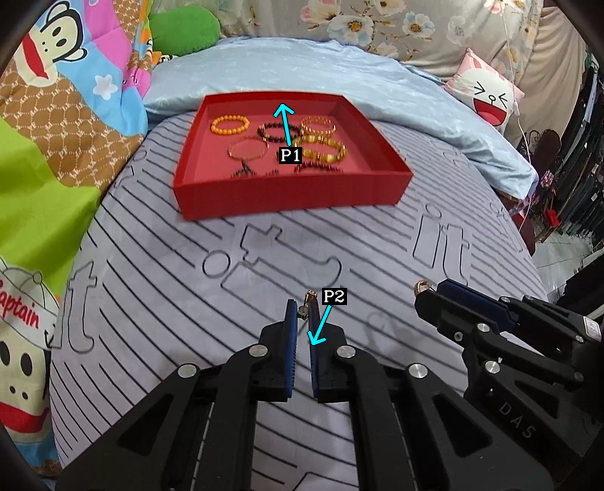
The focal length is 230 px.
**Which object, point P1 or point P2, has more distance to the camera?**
Point P1

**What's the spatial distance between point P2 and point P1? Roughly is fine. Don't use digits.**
Thirty-eight centimetres

